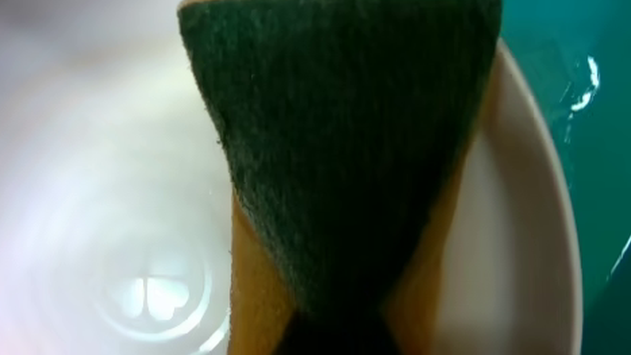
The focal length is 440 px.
Operator: Distance of the point at x=20, y=222 relative to the point at x=77, y=289, in cm?
Robot: 2.4 centimeters
Operator: The point at x=569, y=99 vs the point at x=20, y=222, which is nearer the lens?
Robot: The point at x=569, y=99
Operator: Between the point at x=606, y=300 and the point at x=20, y=124, how much farther out is the latter, in cm?
Robot: 2.1 centimeters
Operator: Could you estimate how far the point at x=215, y=150 is from the camera, in cm?
Robot: 10.8 centimeters
Operator: What distance is the point at x=77, y=289 from the camera at, in cm?
Robot: 12.0 centimeters
Operator: Distance between the point at x=606, y=300 and the point at x=569, y=99 please
I need it in cm.
Robot: 4.6 centimeters
Operator: Report the depth value at the point at x=50, y=182. I need it in cm.
Robot: 11.7 centimeters
Operator: How far is the point at x=50, y=182 to the point at x=20, y=124, in cm?
Robot: 1.7 centimeters
